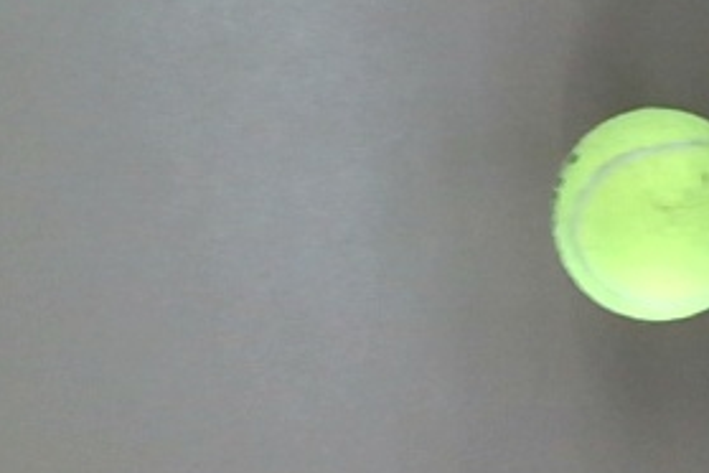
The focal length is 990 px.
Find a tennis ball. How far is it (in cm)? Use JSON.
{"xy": [661, 202], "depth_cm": 26.5}
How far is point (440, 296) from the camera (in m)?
0.337
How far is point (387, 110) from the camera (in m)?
0.328
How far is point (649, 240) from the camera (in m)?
0.267
